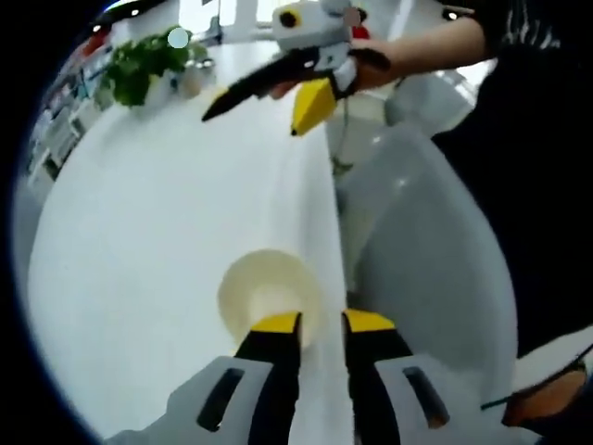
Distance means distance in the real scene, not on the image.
<question>how far away is the spot at x=206, y=126 from the spot at x=330, y=349</question>
<answer>about 49.7cm</answer>
<question>Give the depth of the spot at x=182, y=257 relative to the camera.</question>
<answer>about 22.6cm</answer>
<question>Which is farther out, the spot at x=268, y=137 or the spot at x=330, y=349?</question>
<answer>the spot at x=268, y=137</answer>
<question>What's the distance from my viewpoint to the spot at x=364, y=249?</question>
<answer>about 26.0cm</answer>
<question>closest to cam between the spot at x=238, y=225 and the spot at x=206, y=126?</question>
<answer>the spot at x=238, y=225</answer>
<question>Tell me the distance from the viewpoint to the spot at x=173, y=165.</question>
<answer>about 29.8cm</answer>
